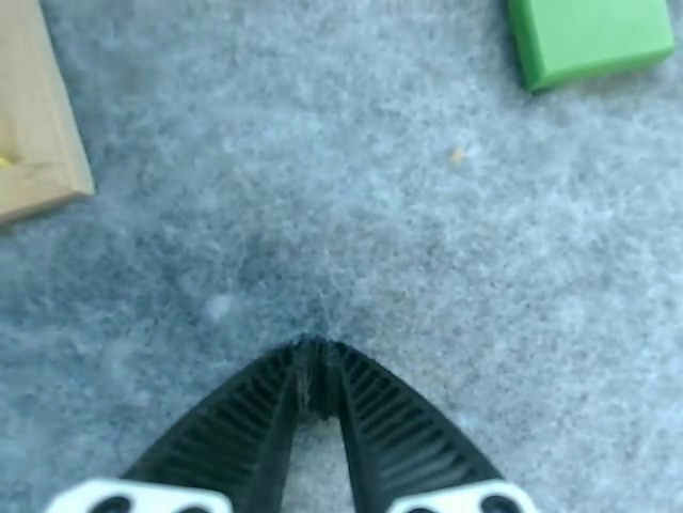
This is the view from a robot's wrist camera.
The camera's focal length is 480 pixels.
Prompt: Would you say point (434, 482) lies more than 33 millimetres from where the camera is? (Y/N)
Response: Y

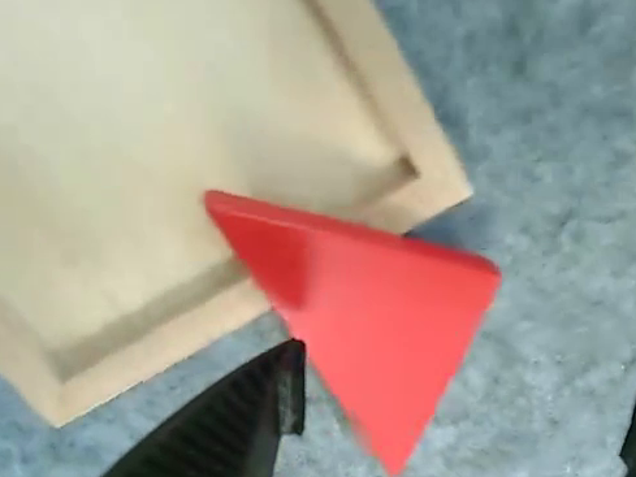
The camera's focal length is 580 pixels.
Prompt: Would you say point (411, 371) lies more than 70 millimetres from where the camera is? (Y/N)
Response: Y

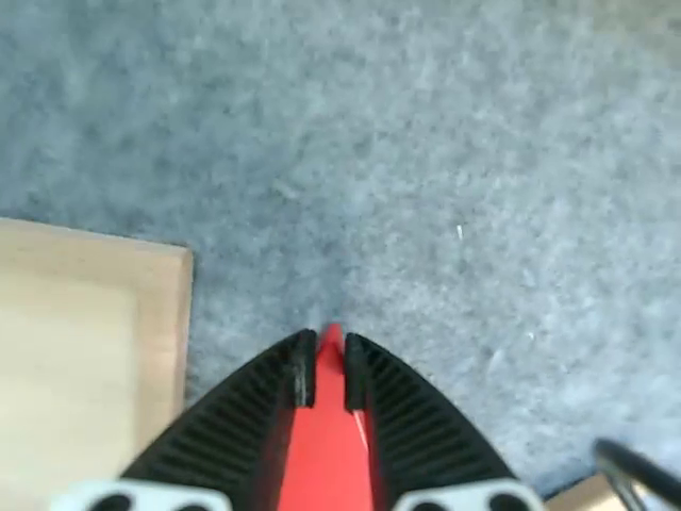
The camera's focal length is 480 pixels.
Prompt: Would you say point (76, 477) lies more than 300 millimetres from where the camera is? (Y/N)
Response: N

